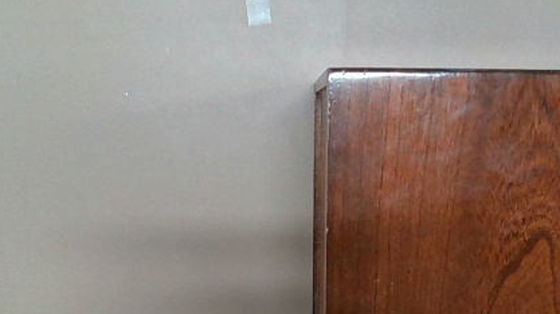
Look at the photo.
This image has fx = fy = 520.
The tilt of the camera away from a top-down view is 4°.
